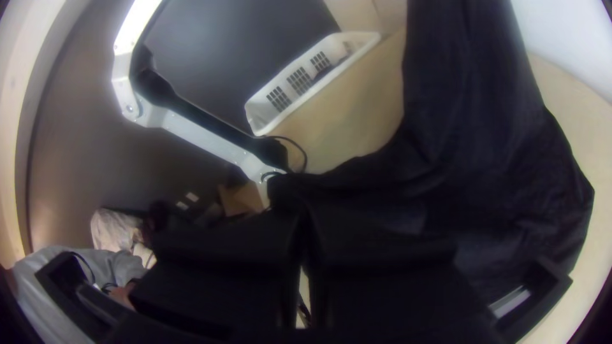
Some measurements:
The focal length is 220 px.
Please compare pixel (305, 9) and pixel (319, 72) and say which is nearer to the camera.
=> pixel (319, 72)
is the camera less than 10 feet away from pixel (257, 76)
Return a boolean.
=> true
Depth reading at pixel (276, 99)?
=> ~3.4 feet
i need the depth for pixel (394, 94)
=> ~1.6 feet
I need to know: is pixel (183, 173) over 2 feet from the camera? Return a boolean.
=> true
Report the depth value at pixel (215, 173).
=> ~5.8 feet
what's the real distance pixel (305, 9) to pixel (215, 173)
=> ~4.9 feet
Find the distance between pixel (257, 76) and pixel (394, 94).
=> ~3.9 feet
